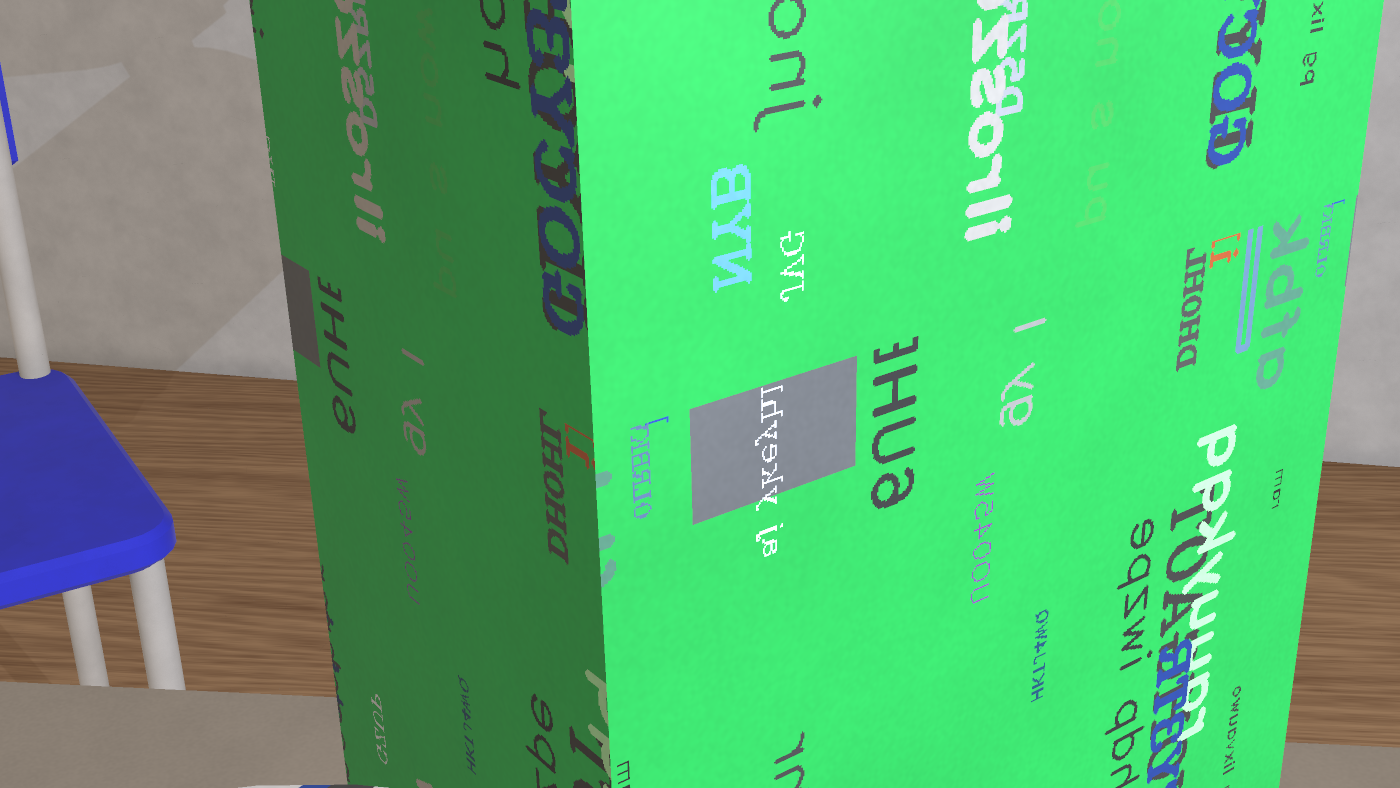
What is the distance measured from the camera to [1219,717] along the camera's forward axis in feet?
0.709

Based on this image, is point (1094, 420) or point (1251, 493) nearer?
point (1094, 420)

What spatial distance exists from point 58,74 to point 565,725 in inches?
109.42

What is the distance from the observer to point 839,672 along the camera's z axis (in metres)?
0.170

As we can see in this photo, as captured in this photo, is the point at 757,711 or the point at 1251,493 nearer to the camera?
the point at 757,711

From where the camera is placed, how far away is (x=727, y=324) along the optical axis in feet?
0.482

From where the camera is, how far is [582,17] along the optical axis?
129 mm

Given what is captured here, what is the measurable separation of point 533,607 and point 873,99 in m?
0.055

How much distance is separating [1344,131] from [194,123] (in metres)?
2.658

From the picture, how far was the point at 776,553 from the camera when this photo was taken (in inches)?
6.26

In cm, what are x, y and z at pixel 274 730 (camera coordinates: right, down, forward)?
(-7.3, 5.8, 29.6)

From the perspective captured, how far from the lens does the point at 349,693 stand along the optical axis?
0.206 meters

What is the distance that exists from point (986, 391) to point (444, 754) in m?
0.070

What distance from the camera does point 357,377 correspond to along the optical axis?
17.9cm

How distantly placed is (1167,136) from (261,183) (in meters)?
2.639

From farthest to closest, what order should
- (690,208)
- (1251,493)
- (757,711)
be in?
(1251,493) → (757,711) → (690,208)

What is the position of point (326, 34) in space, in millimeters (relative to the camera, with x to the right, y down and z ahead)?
(-35, -34, 164)

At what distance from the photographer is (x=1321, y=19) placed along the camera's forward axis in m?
0.184

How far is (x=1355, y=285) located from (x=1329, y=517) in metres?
0.320

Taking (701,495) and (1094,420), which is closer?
(701,495)

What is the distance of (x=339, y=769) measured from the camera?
0.285 meters

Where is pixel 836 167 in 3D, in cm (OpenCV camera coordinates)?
(1.2, -1.9, 14.9)

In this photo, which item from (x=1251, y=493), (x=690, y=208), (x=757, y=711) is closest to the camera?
(x=690, y=208)
